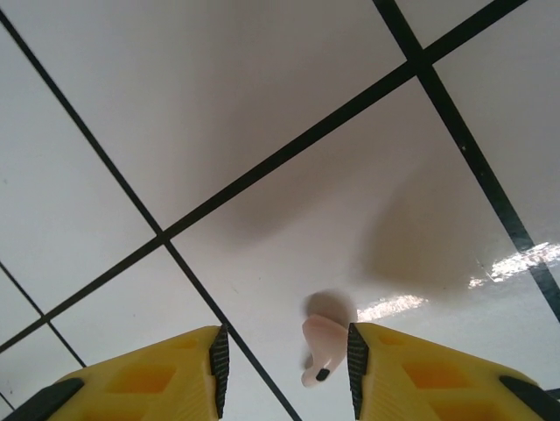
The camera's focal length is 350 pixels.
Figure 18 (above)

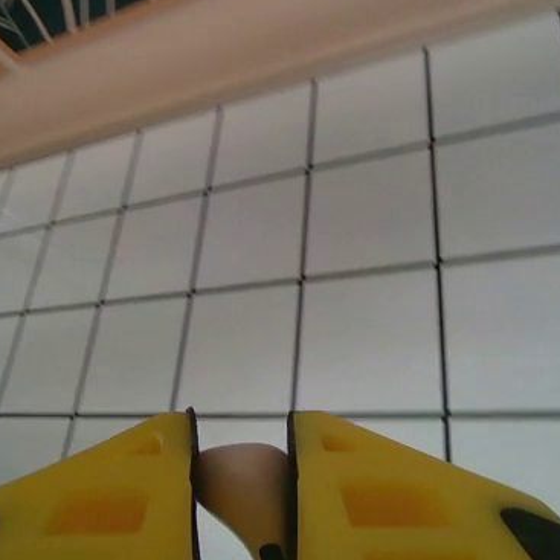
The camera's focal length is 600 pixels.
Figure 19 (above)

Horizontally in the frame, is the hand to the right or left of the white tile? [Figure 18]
right
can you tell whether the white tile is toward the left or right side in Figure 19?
right
